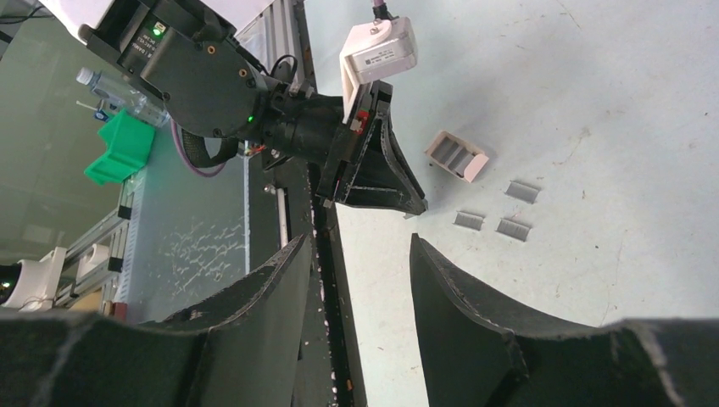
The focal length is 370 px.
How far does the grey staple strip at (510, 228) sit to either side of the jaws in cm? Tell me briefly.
Roughly 13.2 centimetres to the right.
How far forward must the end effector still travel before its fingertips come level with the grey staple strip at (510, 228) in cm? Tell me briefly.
10.3 centimetres along the approach axis.
